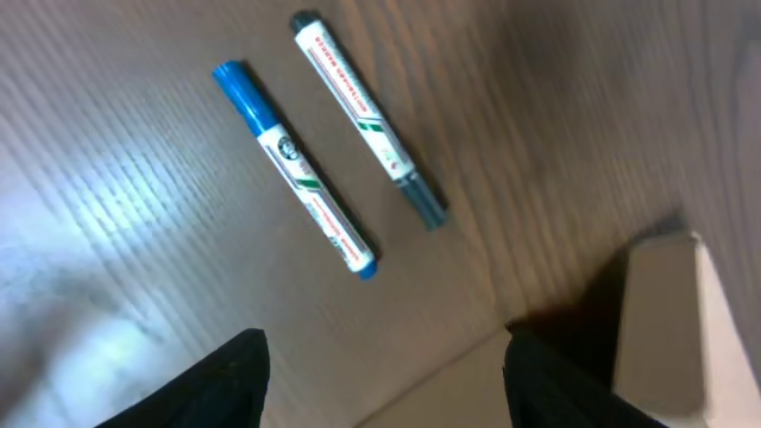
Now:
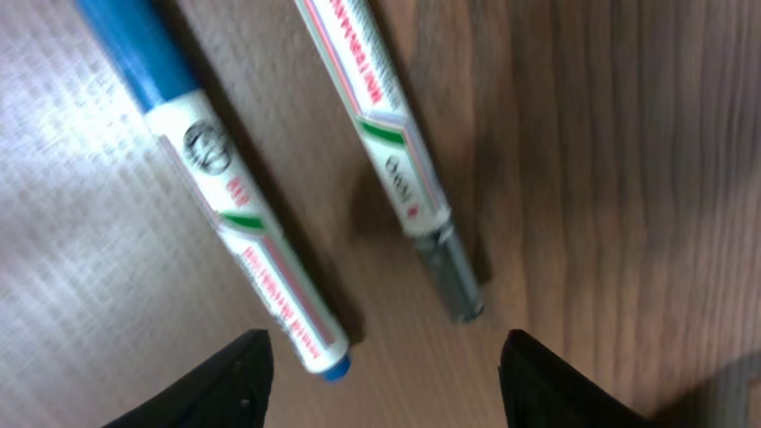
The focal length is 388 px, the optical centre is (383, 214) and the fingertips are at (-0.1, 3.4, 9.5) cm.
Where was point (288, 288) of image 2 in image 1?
[336, 218]
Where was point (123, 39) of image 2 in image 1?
[245, 105]
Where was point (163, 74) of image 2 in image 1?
[263, 117]
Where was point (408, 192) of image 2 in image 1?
[389, 155]
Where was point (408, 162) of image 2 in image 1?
[386, 139]
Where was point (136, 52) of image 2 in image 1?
[250, 110]
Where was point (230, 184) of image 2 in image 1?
[300, 164]
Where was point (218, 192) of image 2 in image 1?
[296, 168]
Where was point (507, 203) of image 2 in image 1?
[446, 159]
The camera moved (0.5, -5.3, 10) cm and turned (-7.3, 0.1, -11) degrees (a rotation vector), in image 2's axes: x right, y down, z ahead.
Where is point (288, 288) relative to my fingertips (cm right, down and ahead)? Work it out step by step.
Match in image 1: (336, 218)
Lens distortion: small
With the camera's turn undone = (336, 218) rotated by (7.3, -0.1, 11) degrees = (340, 159)
Disparity in y = 159 - 288 = -129 px
Pixels from centre = 159 - 214 = -55 px
Depth = (focal length · move down - pixels from centre · move ahead) / disparity = (388 · (-5.3) - (-55) · 10) / (-129) = (-2056.4 - (-550)) / (-129) = -1506.4 / (-129) = 11.7 cm
Right of the camera = (x - centre x) · depth / focal length = (288 - 383) · 11.7 / 388 = -2.9 cm
Down from the camera = (y - centre y) · depth / focal length = (288 - 214) · 11.7 / 388 = 2.2 cm
Offset = (right, down, depth) - fingertips = (-2.9, 2.2, 11.7) - (-0.1, 3.4, 9.5) = (-2.8, -1.2, 2.2) cm
Between the fingers? no
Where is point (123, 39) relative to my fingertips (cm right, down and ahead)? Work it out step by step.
Match in image 1: (245, 105)
Lens distortion: small
With the camera's turn undone = (245, 105) rotated by (7.3, -0.1, 11) degrees = (267, 23)
Disparity in x = 267 - 123 = 144 px
Pixels from centre = 267 - 383 = -116 px
Depth = (focal length · move right - pixels from centre · move ahead) / disparity = (388 · 0.5 - (-116) · 10) / 144 = (194 - (-1160)) / 144 = 1354 / 144 = 9.4 cm
Right of the camera = (x - centre x) · depth / focal length = (123 - 383) · 9.4 / 388 = -6.3 cm
Down from the camera = (y - centre y) · depth / focal length = (39 - 214) · 9.4 / 388 = -4.2 cm
Offset = (right, down, depth) - fingertips = (-6.3, -4.2, 9.4) - (-0.1, 3.4, 9.5) = (-6.2, -7.6, -0.1) cm
Between the fingers? no
